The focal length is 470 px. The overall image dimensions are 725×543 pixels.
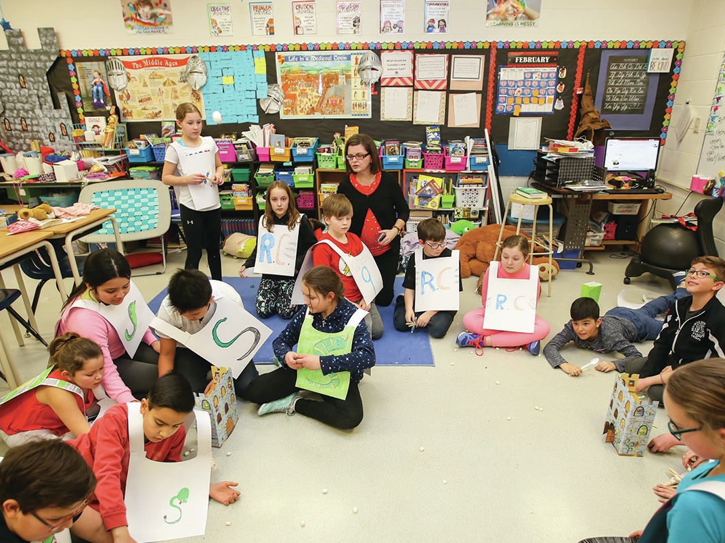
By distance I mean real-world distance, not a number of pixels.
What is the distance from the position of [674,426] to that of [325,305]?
1.51 metres

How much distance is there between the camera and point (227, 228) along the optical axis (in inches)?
214

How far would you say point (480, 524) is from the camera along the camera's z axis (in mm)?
1832

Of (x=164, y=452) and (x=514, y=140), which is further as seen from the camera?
(x=514, y=140)

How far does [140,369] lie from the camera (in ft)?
8.22

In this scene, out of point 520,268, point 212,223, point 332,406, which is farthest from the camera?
point 212,223

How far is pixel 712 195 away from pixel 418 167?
104 inches

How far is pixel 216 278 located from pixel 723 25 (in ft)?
16.0

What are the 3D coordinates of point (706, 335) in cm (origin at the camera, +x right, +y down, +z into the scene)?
(171, 32, 230)

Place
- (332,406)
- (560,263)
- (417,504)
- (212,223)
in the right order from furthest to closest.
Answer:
(560,263)
(212,223)
(332,406)
(417,504)

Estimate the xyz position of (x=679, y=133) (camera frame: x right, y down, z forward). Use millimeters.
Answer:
(3159, -1371, 4667)

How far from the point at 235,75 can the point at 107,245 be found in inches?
88.6

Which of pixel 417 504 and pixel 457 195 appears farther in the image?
pixel 457 195

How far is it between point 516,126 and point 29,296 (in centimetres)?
501

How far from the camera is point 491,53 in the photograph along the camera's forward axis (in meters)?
4.79

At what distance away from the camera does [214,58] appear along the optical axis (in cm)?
503

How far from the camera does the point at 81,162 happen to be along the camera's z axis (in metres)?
5.14

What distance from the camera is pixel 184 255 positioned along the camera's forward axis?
5236mm

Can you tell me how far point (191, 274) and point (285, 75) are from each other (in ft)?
11.5

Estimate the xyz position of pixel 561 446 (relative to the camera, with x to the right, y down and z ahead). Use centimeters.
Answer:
(97, 85, 224)

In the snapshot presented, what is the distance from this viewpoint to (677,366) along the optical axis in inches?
95.5

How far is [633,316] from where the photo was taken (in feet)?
10.5
